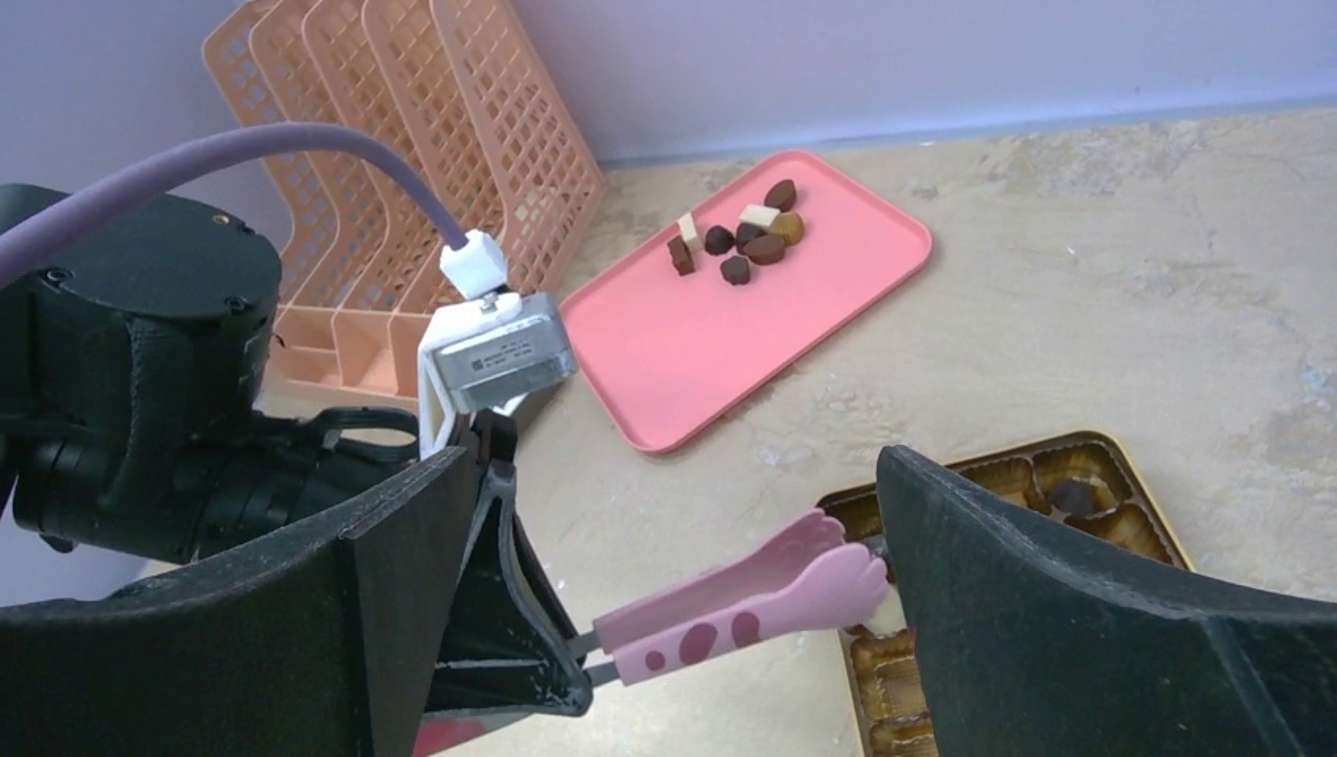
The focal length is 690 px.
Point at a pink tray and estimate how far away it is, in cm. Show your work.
Position in the image: (685, 339)
Edge pixels: (594, 392), (870, 192)
Size in pixels = sqrt((870 - 594)^2 + (392 - 192)^2) = 341 px
Physical size ≈ 30.6 cm
Distance = focal length * physical size / size in pixels = 690 * 30.6 / 341 = 61.9 cm
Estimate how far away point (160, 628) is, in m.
0.06
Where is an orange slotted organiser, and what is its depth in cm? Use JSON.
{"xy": [420, 71], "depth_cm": 69.0}
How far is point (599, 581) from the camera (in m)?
0.51
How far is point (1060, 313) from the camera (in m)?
0.49
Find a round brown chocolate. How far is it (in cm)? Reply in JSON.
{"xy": [763, 251], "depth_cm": 61.1}
